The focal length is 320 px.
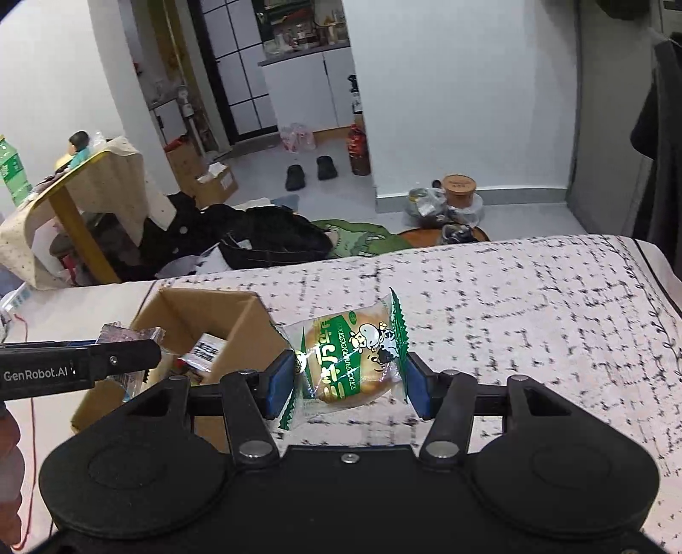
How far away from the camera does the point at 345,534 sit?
3.6cm

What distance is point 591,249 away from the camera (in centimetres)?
34.1

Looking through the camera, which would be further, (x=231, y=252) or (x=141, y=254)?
(x=141, y=254)

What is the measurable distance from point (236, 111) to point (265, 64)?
899 millimetres

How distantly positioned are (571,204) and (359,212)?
3.366 feet

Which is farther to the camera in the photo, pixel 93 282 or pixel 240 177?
pixel 240 177

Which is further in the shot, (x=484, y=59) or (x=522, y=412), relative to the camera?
(x=484, y=59)

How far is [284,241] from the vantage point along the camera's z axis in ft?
3.589

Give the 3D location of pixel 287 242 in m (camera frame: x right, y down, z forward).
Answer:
(-0.221, -0.131, 1.096)

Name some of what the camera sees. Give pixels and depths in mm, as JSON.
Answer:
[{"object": "black bag", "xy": [273, 238], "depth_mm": 1076}, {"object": "brown lidded tub", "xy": [458, 187], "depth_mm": 1161}, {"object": "bedspread", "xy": [532, 307], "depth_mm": 307}, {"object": "box", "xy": [200, 308], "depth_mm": 327}]

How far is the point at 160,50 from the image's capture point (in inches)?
82.48

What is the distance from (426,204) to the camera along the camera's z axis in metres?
1.177

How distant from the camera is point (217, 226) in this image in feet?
4.522

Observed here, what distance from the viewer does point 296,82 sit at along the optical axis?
6.784 ft

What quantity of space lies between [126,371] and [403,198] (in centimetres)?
132.0

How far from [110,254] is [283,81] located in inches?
69.15

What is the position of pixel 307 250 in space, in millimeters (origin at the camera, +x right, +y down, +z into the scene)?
(-150, -106, 1122)

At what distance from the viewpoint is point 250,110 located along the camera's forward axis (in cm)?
271.0
